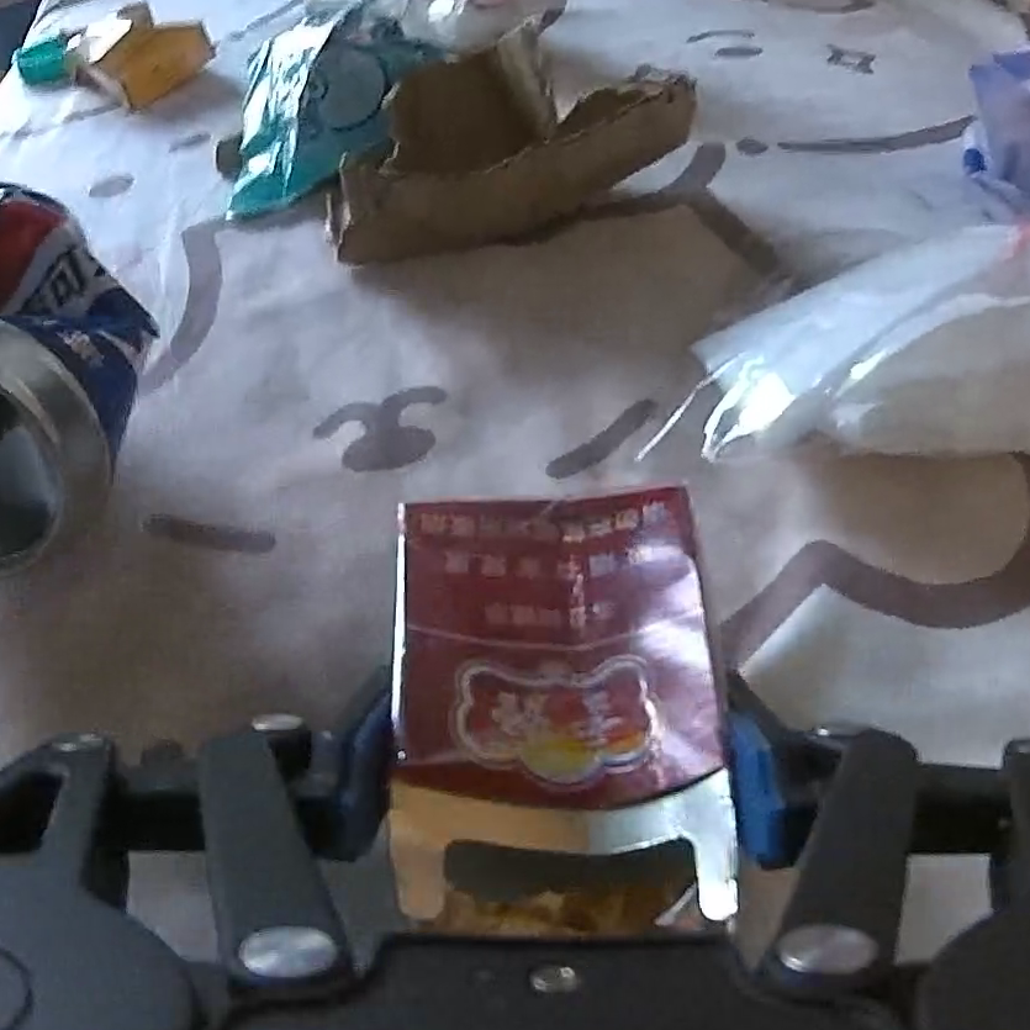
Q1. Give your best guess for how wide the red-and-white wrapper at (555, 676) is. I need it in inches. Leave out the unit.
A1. 1.8

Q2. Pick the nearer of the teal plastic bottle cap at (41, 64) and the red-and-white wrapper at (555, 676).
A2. red-and-white wrapper

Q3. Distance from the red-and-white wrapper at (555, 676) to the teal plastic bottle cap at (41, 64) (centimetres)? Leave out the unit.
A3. 52.3

